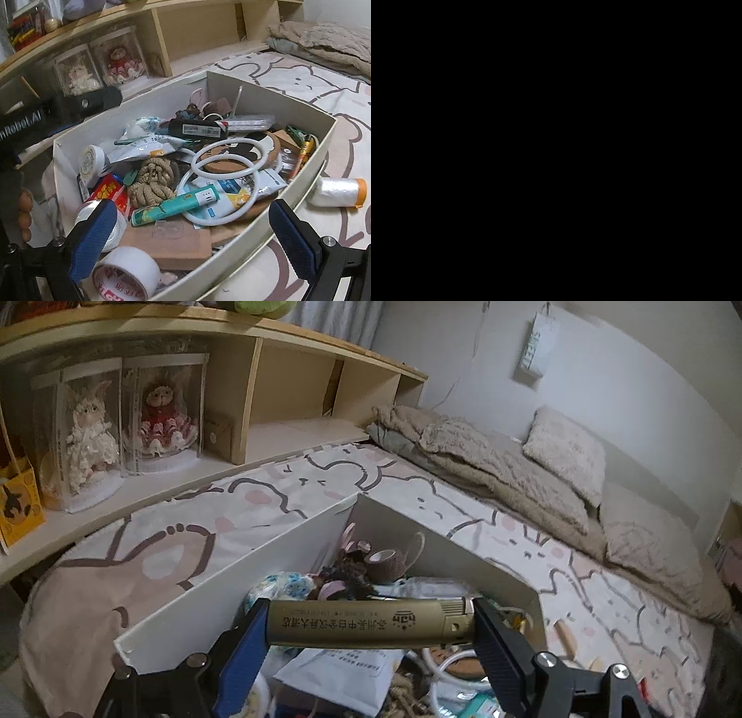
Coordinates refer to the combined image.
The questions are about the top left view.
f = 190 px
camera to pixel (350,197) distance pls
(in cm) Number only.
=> 18.4
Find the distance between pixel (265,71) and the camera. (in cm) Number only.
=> 60.1
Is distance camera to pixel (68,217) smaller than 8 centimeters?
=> No
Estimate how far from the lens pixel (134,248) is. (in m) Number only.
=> 0.125
